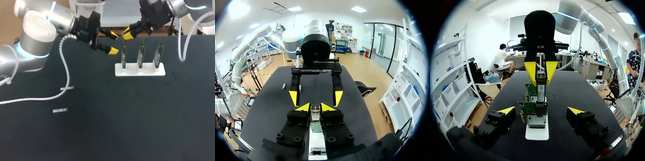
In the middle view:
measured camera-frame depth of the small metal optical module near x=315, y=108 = 10 centimetres
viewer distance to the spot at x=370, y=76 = 178 centimetres
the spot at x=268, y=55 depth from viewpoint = 368 centimetres
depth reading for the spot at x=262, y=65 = 230 centimetres
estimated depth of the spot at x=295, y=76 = 18 centimetres
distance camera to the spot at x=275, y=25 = 260 centimetres
